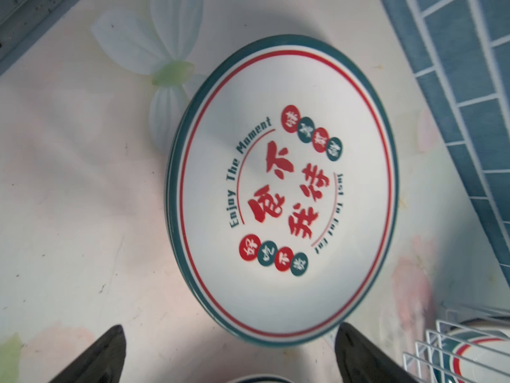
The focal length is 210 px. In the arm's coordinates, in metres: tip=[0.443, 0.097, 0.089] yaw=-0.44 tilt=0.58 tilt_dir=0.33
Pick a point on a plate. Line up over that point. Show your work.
Plate: at (282, 184)
Where the gripper would land: (199, 295)
Gap right in the image: about 0.073 m
Gap up in the image: about 0.063 m
Image right, in the arm's axes = (cos(yaw), sin(yaw)) = (cos(-0.44), sin(-0.44)) = (0.905, -0.426)
Image up, in the arm's axes = (-sin(yaw), cos(yaw)) = (0.426, 0.905)
Move = gap right * image right + gap up * image up = 0.073 * (0.905, -0.426) + 0.063 * (0.426, 0.905) = (0.093, 0.026) m
Goal = tip + move = (0.443, 0.097) + (0.093, 0.026) = (0.536, 0.123) m
Length of the move = sqrt(0.093^2 + 0.026^2) = 0.097 m
Lined up before moving (within 0.02 m)? 0.097 >= 0.02, so no
